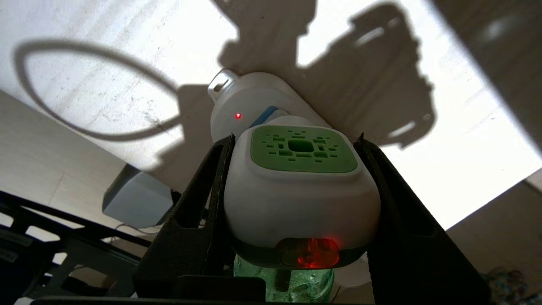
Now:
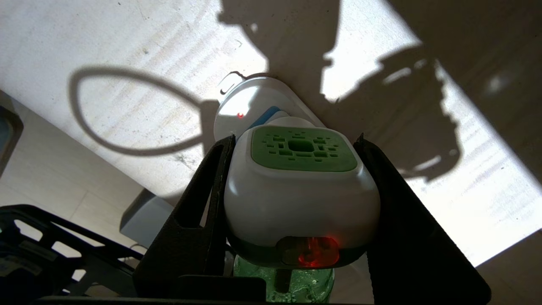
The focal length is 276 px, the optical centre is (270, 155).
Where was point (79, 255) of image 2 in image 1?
[58, 238]
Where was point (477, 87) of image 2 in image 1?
[470, 33]
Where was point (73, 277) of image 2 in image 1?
[54, 260]
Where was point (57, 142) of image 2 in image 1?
[23, 124]
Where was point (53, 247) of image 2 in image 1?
[27, 232]
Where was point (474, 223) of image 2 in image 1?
[463, 177]
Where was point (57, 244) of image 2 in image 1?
[32, 228]
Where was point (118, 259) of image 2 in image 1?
[103, 240]
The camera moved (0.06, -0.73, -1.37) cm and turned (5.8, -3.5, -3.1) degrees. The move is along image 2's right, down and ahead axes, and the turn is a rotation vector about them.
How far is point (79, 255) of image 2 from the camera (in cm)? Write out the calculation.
Same point in image 1: (58, 238)
Lens distortion: small
With the camera's turn undone = (58, 238) rotated by (-5.8, 3.5, 3.1) degrees = (72, 254)
Parallax in x = 72 − 79 = -7 px, too small to triangulate
Estimated depth ≈ 35.4 cm
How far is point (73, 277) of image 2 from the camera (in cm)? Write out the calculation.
Same point in image 1: (54, 260)
Lens distortion: small
With the camera's turn undone = (54, 260) rotated by (-5.8, 3.5, 3.1) degrees = (66, 276)
Parallax in x = 66 − 73 = -7 px, too small to triangulate
Estimated depth ≈ 37.5 cm
